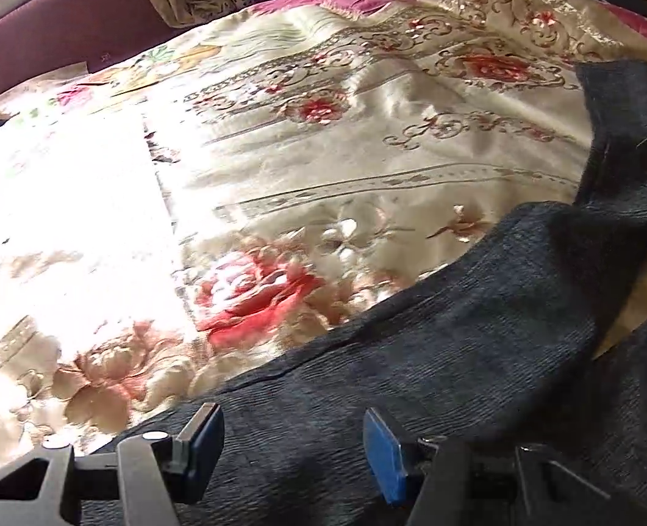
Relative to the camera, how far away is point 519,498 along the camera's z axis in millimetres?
72

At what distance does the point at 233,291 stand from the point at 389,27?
573 mm

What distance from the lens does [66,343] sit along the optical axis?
0.319m

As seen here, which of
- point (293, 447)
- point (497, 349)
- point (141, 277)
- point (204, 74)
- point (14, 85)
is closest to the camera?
point (293, 447)

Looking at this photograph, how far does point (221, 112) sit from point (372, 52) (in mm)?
234

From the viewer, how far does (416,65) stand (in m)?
0.583

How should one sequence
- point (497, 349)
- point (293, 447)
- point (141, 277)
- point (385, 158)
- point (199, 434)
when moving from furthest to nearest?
point (385, 158) → point (141, 277) → point (497, 349) → point (293, 447) → point (199, 434)

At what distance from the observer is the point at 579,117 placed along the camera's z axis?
44.9 cm

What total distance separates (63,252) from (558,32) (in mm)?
747

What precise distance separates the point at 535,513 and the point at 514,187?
1.145 feet

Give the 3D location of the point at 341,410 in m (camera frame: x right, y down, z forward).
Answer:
(0.009, 0.070, 0.211)

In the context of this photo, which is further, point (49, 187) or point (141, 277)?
point (49, 187)

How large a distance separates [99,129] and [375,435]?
679 mm

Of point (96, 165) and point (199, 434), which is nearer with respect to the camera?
point (199, 434)

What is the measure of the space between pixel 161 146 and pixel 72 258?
0.644ft

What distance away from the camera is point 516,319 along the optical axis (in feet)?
0.835

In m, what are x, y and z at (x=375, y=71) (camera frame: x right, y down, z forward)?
(0.073, -0.259, 0.572)

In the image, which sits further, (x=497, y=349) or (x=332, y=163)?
(x=332, y=163)

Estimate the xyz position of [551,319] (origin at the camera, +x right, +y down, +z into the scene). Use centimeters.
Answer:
(13.7, 3.0, 24.6)

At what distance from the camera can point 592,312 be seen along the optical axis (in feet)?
0.823

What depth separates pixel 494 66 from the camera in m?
0.564

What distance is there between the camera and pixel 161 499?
69 millimetres

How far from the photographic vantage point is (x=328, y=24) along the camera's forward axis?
715 mm
